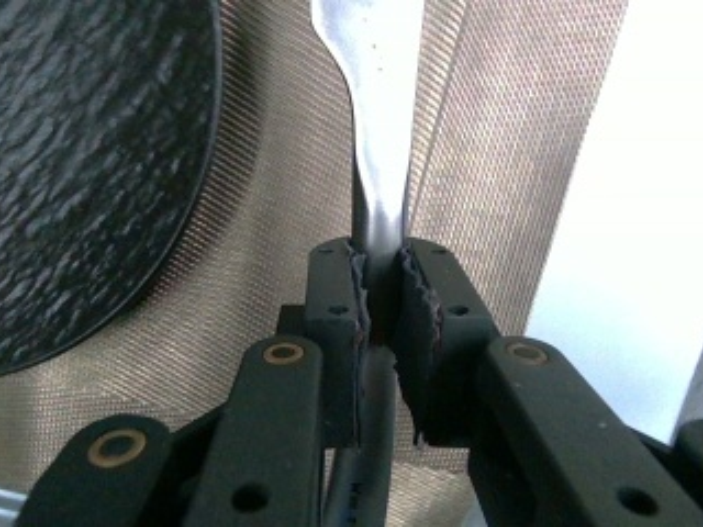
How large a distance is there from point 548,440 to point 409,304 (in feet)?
0.124

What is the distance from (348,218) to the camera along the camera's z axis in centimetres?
17.3

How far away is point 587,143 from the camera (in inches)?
6.72

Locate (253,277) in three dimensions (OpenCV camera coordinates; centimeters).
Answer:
(-3.6, 0.5, 17.6)

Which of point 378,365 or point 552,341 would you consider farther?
point 552,341

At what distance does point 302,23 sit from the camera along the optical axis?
160 millimetres

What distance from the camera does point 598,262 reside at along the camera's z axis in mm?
178

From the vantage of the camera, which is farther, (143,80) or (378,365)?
(143,80)

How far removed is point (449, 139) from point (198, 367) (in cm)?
12.6

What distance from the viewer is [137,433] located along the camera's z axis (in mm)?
57

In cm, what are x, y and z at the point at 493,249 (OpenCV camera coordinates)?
(5.2, -0.5, 17.7)

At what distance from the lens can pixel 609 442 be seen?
0.185 feet

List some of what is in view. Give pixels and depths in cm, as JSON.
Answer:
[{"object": "woven placemat", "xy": [262, 198], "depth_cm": 17.0}, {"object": "silver utensil", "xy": [376, 121], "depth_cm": 9.2}]

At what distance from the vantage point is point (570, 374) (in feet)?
0.224

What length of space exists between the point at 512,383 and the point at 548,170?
0.127 meters

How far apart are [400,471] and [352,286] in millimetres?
137

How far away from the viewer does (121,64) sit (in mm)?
148

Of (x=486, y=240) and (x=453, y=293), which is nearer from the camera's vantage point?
(x=453, y=293)
